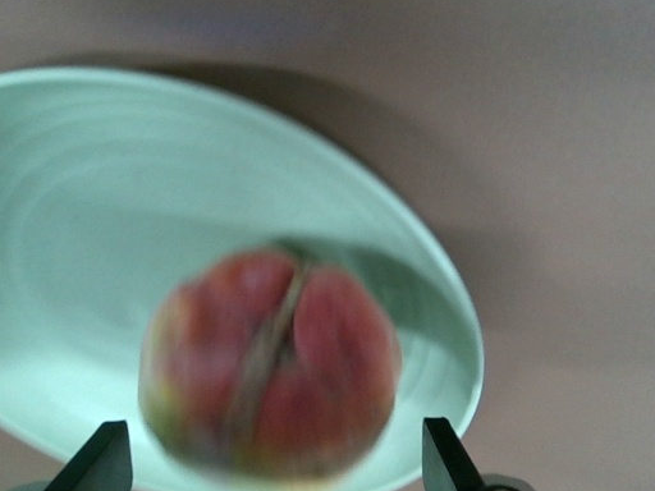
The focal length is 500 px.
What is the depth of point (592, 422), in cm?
20.4
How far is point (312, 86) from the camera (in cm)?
13.5
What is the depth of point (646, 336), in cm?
17.1
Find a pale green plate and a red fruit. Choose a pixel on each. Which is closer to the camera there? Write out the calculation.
Pale green plate: pixel (64, 193), depth ≈ 16.5 cm
Red fruit: pixel (271, 356), depth ≈ 13.3 cm
Comparison: 13.3 < 16.5
Closer to the camera: red fruit
